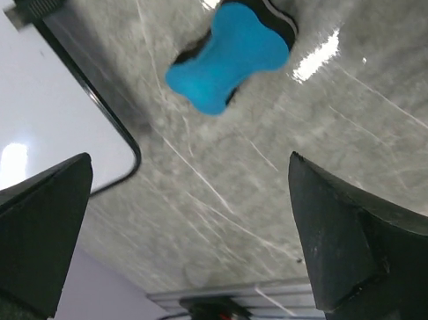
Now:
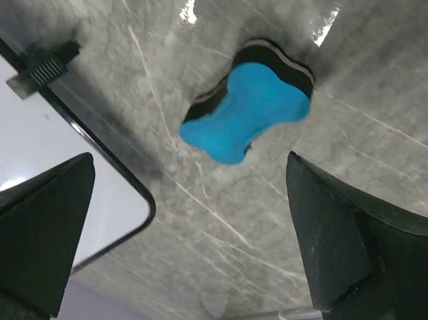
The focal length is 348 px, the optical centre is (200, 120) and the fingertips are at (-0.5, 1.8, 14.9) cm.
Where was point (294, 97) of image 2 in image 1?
[274, 43]
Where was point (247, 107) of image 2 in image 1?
[229, 52]
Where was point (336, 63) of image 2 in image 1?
[319, 14]
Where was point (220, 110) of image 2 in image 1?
[203, 54]
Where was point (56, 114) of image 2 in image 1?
[51, 52]
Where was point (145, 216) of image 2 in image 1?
[130, 167]
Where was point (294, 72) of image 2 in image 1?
[278, 20]
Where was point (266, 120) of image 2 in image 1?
[247, 67]
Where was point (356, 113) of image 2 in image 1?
[336, 70]
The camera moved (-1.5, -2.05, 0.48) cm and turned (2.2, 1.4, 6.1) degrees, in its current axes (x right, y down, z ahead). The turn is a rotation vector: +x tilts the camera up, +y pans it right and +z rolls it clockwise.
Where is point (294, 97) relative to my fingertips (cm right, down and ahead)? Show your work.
Same point in image 1: (274, 43)
Lens distortion: small
With the camera's turn undone = (274, 43) rotated by (-2.2, -1.4, -6.1) degrees = (257, 50)
Parallax in y = 50 − 97 = -47 px
Pixels from centre = 50 − 120 = -70 px
Depth = (focal length × move down − pixels from centre × move ahead) ÷ parallax = (348 × (-2.05) − (-70) × 0.48) ÷ (-47) = (-713.4 − (-33.6)) ÷ (-47) = -679.8 ÷ (-47) = 14.5 cm
Right of the camera = (x − centre x) × depth ÷ focal length = (294 − 200) × 14.5 ÷ 348 = 3.9 cm
Down from the camera = (y − centre y) × depth ÷ focal length = (97 − 120) × 14.5 ÷ 348 = -1.0 cm
Offset = (right, down, depth) − fingertips = (3.9, -1.0, 14.5) − (-0.5, 1.8, 14.9) = (4.4, -2.8, -0.4) cm
If I closed now, would that point be between the fingertips? no
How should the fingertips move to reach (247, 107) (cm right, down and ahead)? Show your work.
Same point in image 1: (229, 52)
Lens distortion: small
With the camera's turn undone = (229, 52) rotated by (-2.2, -1.4, -6.1) degrees = (214, 64)
Parallax in y = 64 − 107 = -43 px
Pixels from centre = 64 − 120 = -56 px
Depth = (focal length × move down − pixels from centre × move ahead) ÷ parallax = (348 × (-2.05) − (-56) × 0.48) ÷ (-43) = (-713.4 − (-26.88)) ÷ (-43) = -686.52 ÷ (-43) = 16.0 cm
Right of the camera = (x − centre x) × depth ÷ focal length = (247 − 200) × 16.0 ÷ 348 = 2.2 cm
Down from the camera = (y − centre y) × depth ÷ focal length = (107 − 120) × 16.0 ÷ 348 = -0.6 cm
Offset = (right, down, depth) − fingertips = (2.2, -0.6, 16.0) − (-0.5, 1.8, 14.9) = (2.7, -2.4, 1.1) cm
If I closed now, would that point be between the fingertips? no
